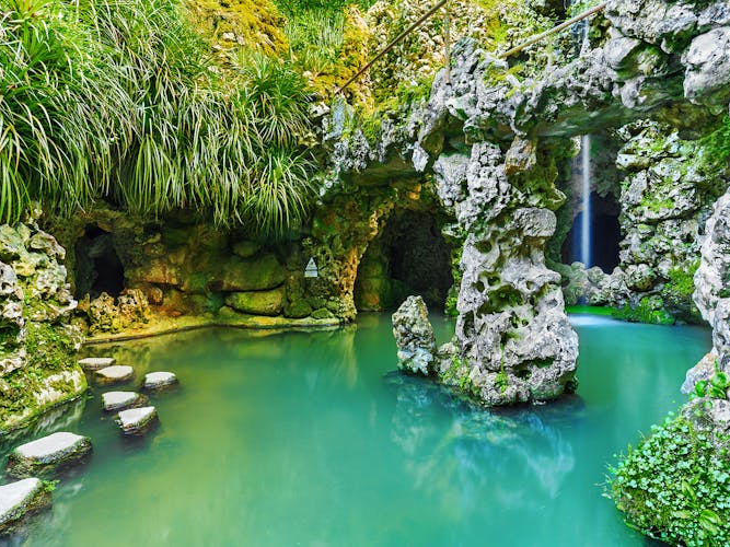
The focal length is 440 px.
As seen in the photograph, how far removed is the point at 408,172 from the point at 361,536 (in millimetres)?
5096

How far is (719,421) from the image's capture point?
2.19 meters

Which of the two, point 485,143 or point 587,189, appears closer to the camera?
point 485,143

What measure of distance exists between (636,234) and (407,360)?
270 inches

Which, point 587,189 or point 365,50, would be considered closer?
point 365,50

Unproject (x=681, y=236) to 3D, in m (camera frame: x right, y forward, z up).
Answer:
(6.05, 8.61, 0.70)

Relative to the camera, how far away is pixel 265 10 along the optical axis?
7.55m

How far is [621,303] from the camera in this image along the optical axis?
32.1 ft

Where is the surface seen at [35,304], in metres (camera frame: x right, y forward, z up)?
(-3.10, 4.03, -0.29)

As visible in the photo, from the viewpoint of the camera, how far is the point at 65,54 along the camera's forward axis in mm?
4037

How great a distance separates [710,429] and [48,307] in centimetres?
516

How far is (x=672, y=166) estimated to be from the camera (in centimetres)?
865

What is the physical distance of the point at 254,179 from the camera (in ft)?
21.8

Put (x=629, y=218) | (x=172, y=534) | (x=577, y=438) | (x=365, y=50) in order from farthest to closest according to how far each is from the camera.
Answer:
(x=629, y=218), (x=365, y=50), (x=577, y=438), (x=172, y=534)

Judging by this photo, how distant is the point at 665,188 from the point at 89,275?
10.9 metres

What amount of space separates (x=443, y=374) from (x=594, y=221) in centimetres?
1297

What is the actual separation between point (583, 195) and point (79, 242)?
12.7 metres

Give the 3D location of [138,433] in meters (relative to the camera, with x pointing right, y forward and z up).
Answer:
(-1.84, 3.50, -1.30)

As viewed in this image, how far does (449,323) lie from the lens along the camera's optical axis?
8627 mm

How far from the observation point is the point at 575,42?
3.41 metres

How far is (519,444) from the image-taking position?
3.49m

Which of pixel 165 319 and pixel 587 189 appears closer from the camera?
pixel 165 319

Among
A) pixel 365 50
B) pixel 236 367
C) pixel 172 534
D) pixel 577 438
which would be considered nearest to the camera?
pixel 172 534
